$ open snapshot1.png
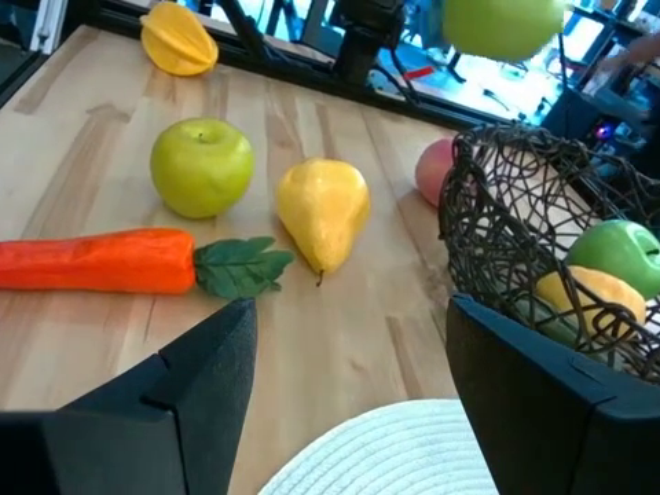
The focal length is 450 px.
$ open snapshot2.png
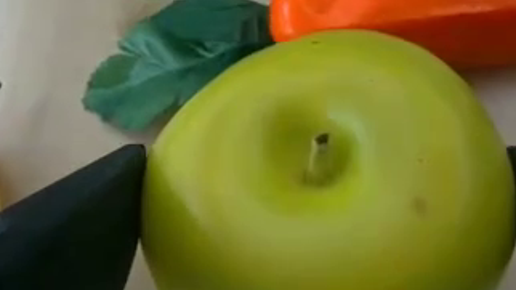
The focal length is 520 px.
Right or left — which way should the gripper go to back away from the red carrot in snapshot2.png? left
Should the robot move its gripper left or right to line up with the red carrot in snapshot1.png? left
